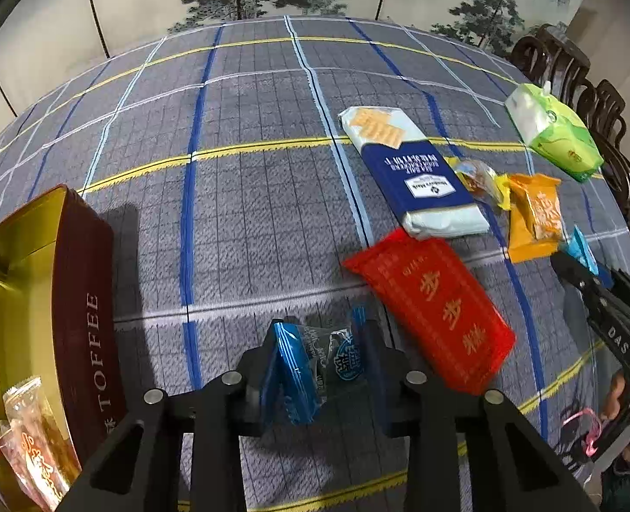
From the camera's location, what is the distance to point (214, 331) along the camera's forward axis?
0.124 metres

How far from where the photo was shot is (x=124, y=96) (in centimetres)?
20.4

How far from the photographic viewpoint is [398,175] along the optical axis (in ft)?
0.468

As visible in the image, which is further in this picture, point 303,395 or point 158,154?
point 158,154

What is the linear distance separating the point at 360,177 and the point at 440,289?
0.089m

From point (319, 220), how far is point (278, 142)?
0.071 m

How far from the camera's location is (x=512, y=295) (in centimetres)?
14.4

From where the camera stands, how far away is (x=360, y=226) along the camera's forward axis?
6.12 inches

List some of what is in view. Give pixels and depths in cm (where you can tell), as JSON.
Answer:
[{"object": "dark blue candy", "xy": [313, 367], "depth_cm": 9.7}, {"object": "small wrapped sweet", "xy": [477, 177], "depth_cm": 15.3}, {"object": "tin", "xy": [88, 302]}, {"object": "red bar", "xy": [434, 307], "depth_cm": 12.6}, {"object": "cracker pack", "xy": [413, 169], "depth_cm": 14.5}]

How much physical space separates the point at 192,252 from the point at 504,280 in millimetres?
200

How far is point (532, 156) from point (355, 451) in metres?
0.307

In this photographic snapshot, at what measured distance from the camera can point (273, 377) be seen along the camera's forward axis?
83 millimetres

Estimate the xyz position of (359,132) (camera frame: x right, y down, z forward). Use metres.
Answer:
(0.029, -0.083, 0.164)

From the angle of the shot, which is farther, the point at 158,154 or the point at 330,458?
the point at 158,154

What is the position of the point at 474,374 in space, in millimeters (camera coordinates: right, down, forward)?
(85, 63, 113)

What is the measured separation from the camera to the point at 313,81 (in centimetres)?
21.4

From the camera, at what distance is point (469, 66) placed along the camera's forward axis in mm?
298

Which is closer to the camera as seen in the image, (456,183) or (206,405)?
(206,405)
